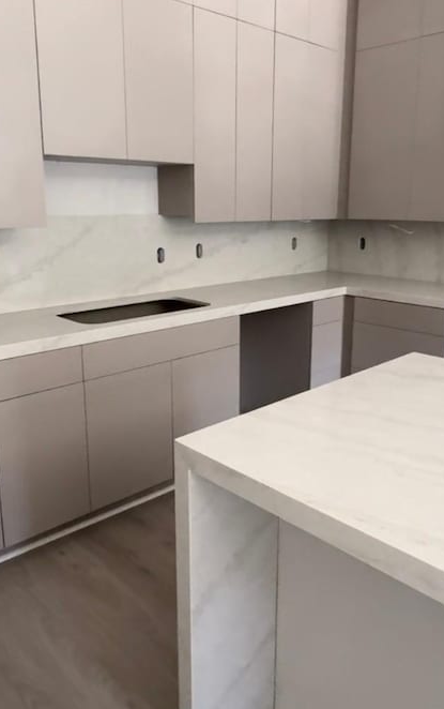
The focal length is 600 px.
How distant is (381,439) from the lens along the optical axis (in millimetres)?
1168

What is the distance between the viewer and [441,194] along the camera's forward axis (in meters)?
3.26

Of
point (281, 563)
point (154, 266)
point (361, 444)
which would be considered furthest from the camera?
point (154, 266)

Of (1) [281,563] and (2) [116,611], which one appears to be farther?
(2) [116,611]

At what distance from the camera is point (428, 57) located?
322 centimetres

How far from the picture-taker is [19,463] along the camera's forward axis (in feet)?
7.04

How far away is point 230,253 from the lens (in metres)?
3.54

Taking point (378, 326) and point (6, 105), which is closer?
point (6, 105)

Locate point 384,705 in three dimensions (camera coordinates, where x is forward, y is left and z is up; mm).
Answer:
(1249, -347, -748)

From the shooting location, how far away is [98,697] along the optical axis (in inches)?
63.0

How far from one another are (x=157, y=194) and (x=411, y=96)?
1.50 metres

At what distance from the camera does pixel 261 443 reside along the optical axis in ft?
3.78

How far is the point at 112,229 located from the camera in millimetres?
2939

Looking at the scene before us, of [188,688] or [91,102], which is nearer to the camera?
[188,688]

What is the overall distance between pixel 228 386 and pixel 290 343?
0.71 meters

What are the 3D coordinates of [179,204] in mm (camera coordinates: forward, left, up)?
(3007, 212, 745)

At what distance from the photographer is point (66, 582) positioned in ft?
6.89

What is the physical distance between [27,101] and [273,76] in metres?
1.45

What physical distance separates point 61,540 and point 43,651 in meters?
0.62

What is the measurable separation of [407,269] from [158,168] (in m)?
1.70

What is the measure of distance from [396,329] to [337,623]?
2.17 meters

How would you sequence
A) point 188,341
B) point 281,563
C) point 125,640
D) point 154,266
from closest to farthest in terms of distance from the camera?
1. point 281,563
2. point 125,640
3. point 188,341
4. point 154,266

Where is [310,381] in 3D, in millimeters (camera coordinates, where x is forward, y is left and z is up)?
(3399, -506, -158)
